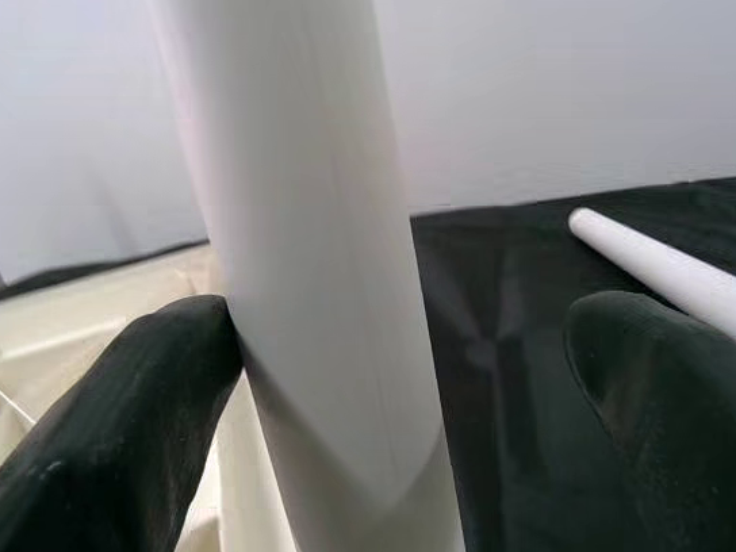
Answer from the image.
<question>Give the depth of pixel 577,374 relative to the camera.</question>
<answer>about 9.7 centimeters</answer>
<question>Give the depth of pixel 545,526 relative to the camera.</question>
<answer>about 23.0 centimeters</answer>
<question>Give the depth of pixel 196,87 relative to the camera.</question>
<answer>about 7.4 centimeters</answer>
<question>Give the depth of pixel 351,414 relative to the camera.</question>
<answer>about 8.7 centimeters</answer>
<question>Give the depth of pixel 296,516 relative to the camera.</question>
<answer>about 9.9 centimeters</answer>
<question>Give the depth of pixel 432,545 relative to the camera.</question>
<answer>about 9.7 centimeters</answer>
